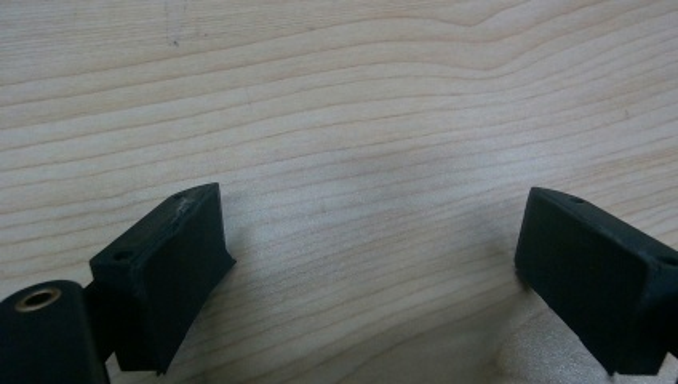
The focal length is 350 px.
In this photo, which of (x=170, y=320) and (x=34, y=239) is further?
(x=34, y=239)

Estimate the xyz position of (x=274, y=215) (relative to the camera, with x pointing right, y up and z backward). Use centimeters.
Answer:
(-2.0, -0.7, -10.6)

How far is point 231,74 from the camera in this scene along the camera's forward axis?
0.430 feet

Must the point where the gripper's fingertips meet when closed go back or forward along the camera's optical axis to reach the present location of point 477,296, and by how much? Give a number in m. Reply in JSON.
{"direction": "back", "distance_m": 0.018}

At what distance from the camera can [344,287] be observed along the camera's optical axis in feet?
0.32

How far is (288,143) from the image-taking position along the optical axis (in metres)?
0.12

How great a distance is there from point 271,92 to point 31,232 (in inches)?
3.42

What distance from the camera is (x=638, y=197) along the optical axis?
0.356 feet

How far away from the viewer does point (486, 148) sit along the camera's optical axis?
0.383 ft

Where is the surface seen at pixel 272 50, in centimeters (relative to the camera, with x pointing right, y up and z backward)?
(-2.6, 5.6, -13.7)

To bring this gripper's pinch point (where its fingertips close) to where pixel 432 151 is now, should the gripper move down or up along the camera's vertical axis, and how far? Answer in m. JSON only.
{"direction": "up", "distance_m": 0.021}

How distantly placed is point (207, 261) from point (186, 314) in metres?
0.01

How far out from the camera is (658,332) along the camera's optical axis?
57 millimetres

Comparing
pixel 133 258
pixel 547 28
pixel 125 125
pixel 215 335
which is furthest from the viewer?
pixel 547 28

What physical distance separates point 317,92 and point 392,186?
0.05 meters

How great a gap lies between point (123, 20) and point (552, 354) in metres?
0.19

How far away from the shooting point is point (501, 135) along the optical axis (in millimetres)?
119

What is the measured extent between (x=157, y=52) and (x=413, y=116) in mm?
103

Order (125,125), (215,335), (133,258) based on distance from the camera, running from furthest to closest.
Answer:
1. (125,125)
2. (215,335)
3. (133,258)

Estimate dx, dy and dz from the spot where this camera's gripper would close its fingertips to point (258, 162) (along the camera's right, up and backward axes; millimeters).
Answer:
(-36, 17, -1)

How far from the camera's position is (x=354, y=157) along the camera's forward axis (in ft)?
0.38

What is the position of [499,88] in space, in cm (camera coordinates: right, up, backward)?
(5.9, 3.8, -12.8)

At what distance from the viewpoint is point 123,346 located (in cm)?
6.5

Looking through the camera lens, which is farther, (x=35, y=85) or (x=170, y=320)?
(x=35, y=85)

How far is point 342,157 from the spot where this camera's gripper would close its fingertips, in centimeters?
2.1

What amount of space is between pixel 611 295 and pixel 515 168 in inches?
2.32

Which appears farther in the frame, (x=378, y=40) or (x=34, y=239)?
(x=378, y=40)
